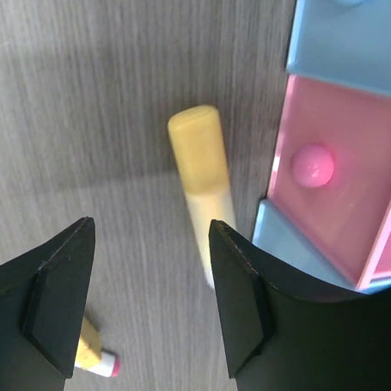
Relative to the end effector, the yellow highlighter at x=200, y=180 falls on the right.
